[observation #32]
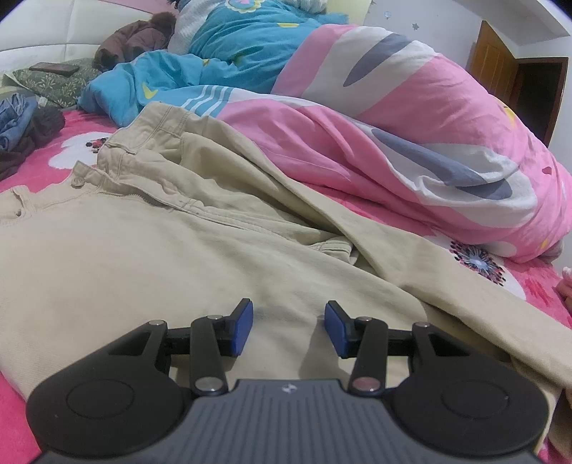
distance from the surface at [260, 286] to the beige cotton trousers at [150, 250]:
82mm
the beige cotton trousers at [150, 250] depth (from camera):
170mm
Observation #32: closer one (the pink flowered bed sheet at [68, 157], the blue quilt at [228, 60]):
the pink flowered bed sheet
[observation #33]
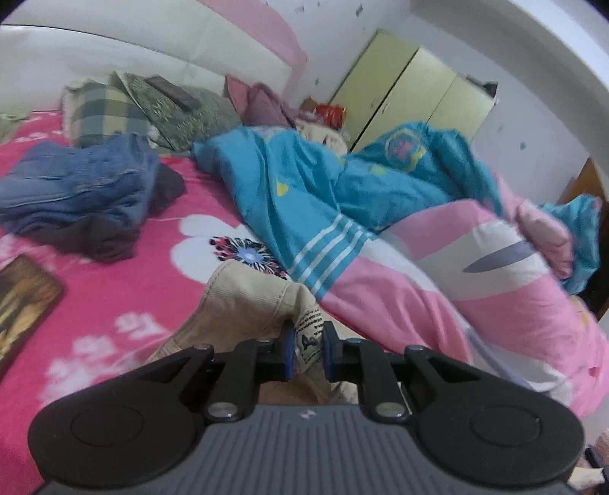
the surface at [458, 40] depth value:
1729mm
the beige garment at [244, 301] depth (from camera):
148mm
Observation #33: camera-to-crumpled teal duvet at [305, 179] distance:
642mm
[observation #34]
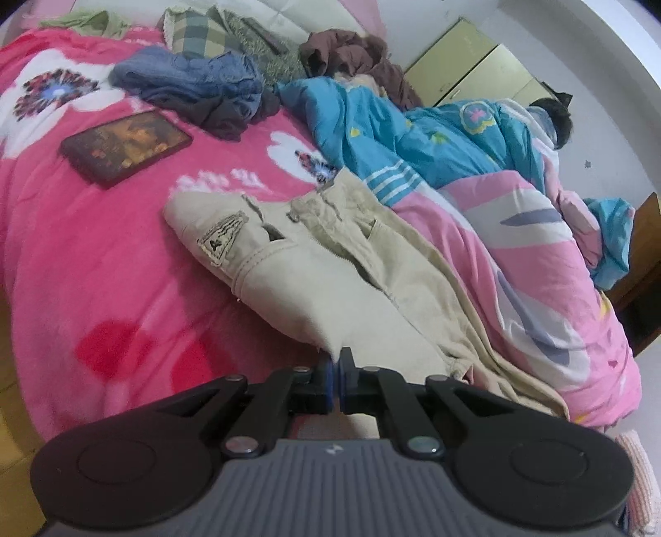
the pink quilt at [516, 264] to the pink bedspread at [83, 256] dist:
662mm
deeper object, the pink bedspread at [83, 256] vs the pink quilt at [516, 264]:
the pink quilt
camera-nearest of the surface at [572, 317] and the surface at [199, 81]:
the surface at [199, 81]
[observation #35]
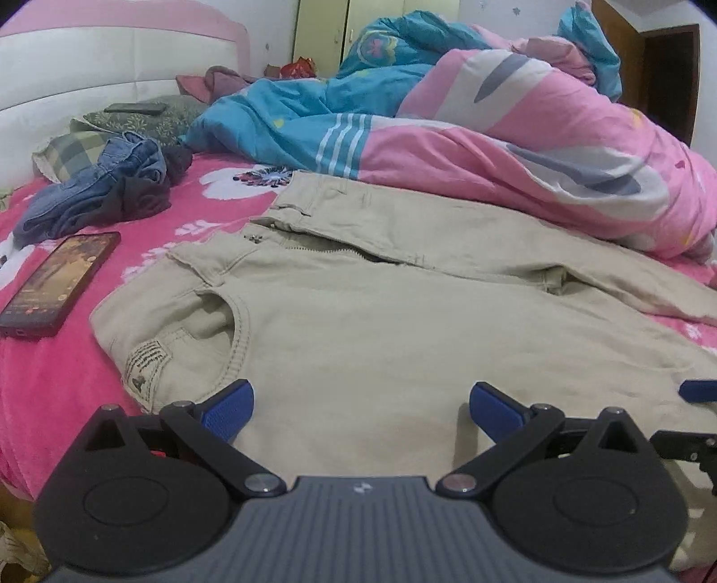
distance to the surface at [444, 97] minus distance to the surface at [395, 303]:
312mm
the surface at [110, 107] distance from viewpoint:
551mm
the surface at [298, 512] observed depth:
53mm
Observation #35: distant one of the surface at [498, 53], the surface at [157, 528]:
the surface at [498, 53]
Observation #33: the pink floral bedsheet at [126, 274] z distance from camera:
284mm
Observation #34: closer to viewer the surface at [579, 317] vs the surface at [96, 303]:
the surface at [96, 303]
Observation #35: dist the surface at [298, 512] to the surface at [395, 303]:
178mm
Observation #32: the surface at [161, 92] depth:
428mm
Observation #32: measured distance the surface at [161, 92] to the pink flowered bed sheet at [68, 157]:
242mm
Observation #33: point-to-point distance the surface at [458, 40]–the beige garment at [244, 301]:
2976mm
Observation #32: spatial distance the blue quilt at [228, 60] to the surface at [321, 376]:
674mm
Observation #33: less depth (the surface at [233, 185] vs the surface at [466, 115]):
the surface at [233, 185]
